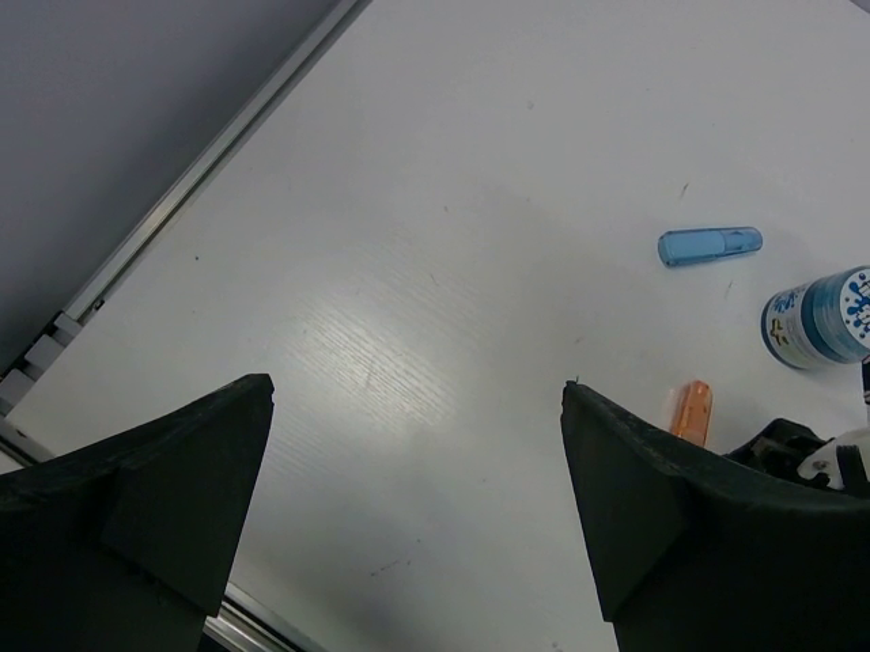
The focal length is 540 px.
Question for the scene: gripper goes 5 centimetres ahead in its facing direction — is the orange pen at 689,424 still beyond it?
yep
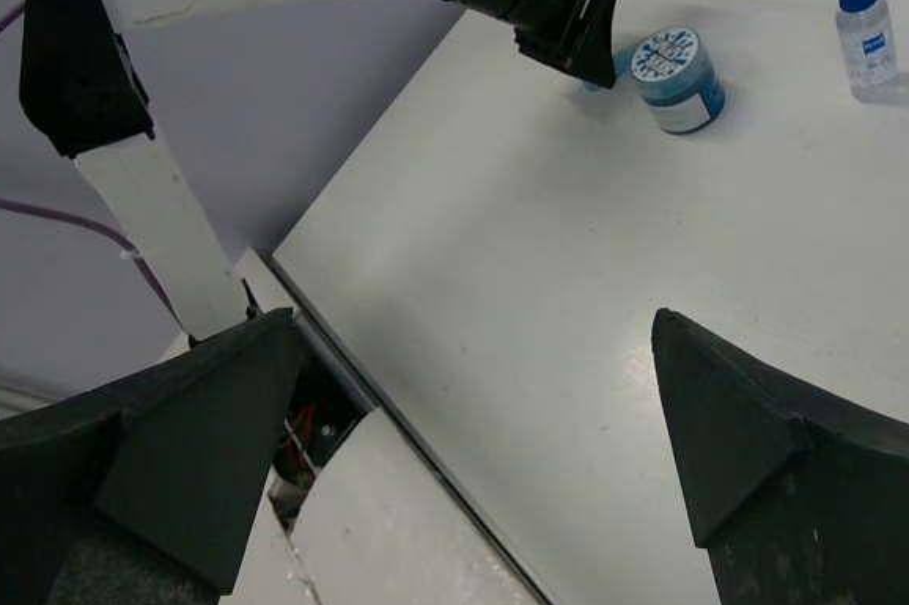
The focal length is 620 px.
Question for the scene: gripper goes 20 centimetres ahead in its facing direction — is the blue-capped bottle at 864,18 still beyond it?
yep
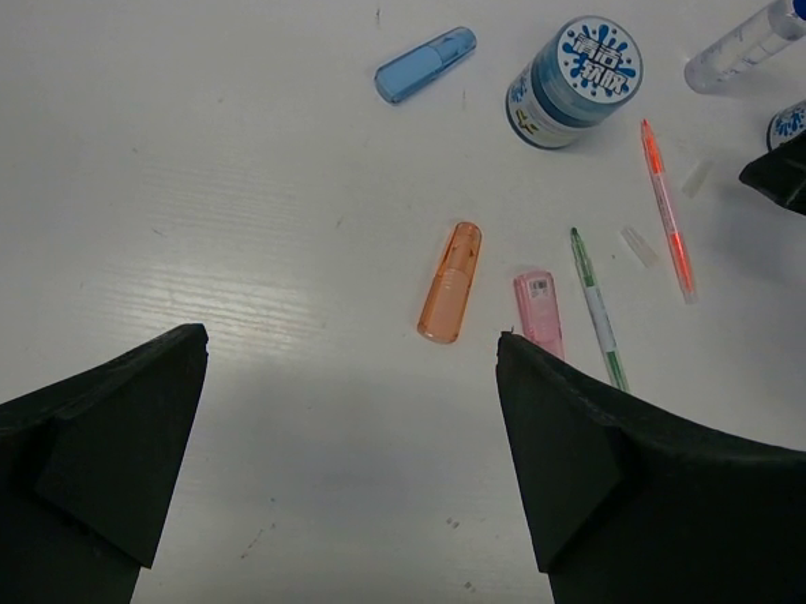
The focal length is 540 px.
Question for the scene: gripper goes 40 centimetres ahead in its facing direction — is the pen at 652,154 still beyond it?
nope
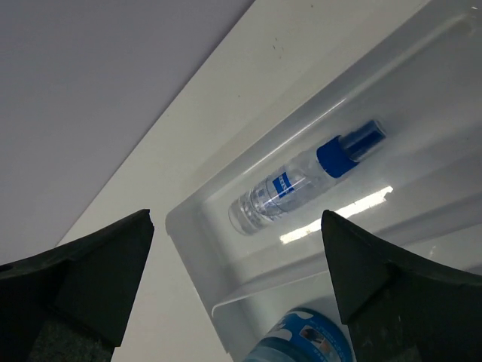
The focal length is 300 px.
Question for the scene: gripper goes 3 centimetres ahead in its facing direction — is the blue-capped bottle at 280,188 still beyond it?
yep
